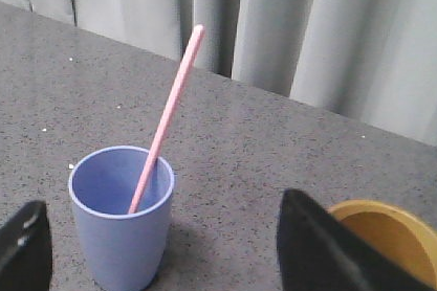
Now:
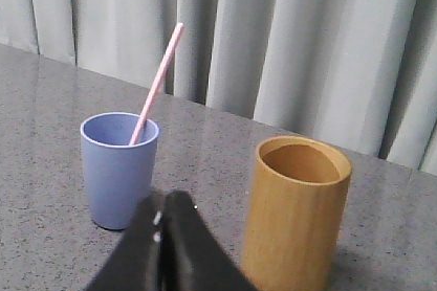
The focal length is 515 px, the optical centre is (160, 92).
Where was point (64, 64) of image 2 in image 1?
[61, 24]
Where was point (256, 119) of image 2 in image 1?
[294, 98]
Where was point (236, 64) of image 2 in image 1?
[268, 29]
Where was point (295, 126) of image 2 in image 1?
[341, 104]
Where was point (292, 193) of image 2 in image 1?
out of view
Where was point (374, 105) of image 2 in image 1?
out of view
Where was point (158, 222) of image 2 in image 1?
on the gripper
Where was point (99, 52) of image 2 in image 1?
[101, 12]
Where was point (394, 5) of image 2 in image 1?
out of view
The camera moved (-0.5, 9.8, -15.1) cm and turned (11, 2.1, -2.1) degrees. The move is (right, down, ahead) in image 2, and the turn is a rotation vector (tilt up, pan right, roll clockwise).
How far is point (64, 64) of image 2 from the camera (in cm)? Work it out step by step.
In image 1: (61, 24)
Lens distortion: small
With the camera's turn undone = (61, 24) rotated by (-11, -2.1, 2.1) degrees = (43, 119)
Disparity in y = 119 − 64 = 55 px
Pixels from centre = 119 − 92 = 27 px
Depth = (focal length × move down − pixels from centre × move ahead) / disparity = (515 × 9.8 − 27 × (-15.1)) / 55 = (5047 − (-407.7)) / 55 = 5454.7 / 55 = 99.2 cm
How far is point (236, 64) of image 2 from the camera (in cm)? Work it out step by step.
In image 1: (268, 29)
Lens distortion: small
With the camera's turn undone = (268, 29) rotated by (-11, -2.1, 2.1) degrees = (248, 132)
Disparity in y = 132 − 64 = 68 px
Pixels from centre = 132 − 92 = 40 px
Depth = (focal length × move down − pixels from centre × move ahead) / disparity = (515 × 9.8 − 40 × (-15.1)) / 68 = (5047 − (-604)) / 68 = 5651 / 68 = 83.1 cm
